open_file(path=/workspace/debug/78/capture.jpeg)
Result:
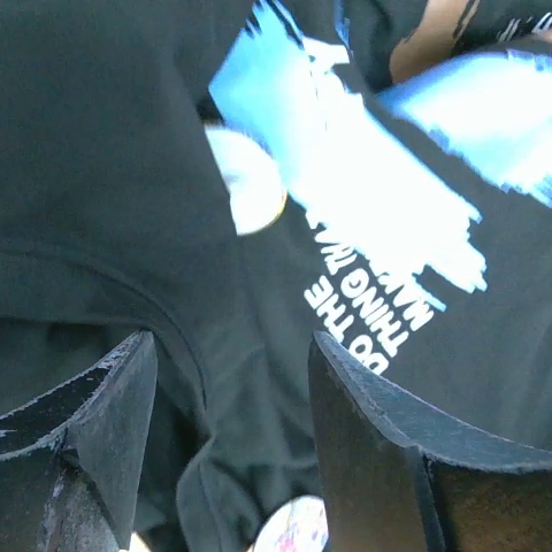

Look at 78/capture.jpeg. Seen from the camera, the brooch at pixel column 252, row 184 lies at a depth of 17 cm.
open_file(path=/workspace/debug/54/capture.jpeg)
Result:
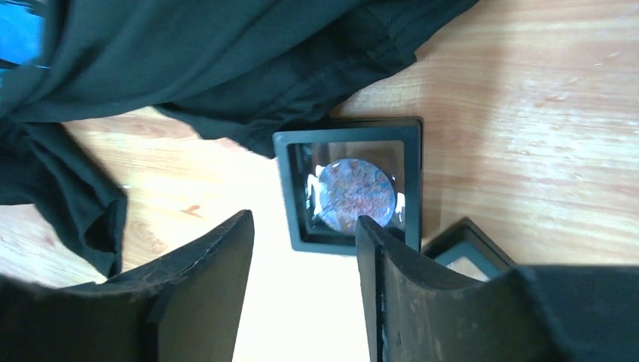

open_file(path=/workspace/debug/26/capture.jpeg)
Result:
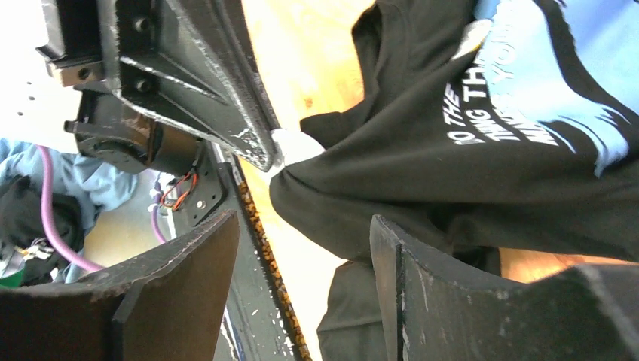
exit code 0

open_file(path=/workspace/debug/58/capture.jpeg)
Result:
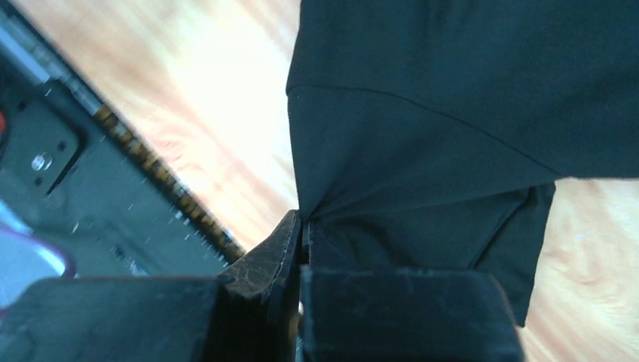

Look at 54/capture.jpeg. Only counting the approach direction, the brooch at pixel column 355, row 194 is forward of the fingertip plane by 2 cm.
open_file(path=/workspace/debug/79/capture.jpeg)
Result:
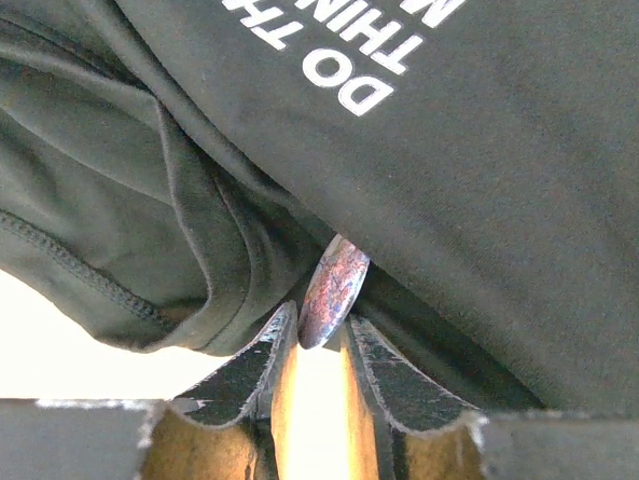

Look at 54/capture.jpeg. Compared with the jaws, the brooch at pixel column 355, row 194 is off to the right.
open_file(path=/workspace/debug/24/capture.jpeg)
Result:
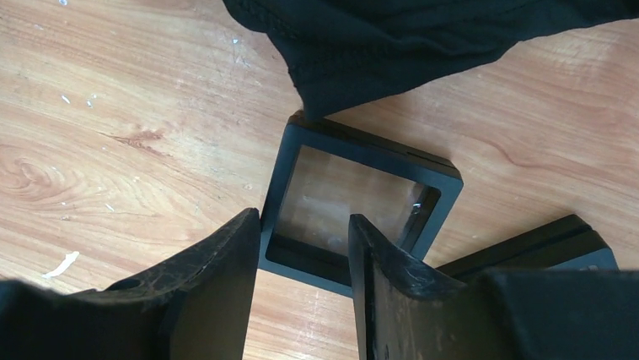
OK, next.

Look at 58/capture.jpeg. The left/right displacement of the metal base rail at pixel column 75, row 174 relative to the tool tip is 18 cm left.
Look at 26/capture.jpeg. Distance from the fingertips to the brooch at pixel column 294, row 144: 3 cm.
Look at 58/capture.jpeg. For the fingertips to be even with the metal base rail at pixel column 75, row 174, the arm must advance 8 cm.
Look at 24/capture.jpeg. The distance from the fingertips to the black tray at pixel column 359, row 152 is 4 cm.
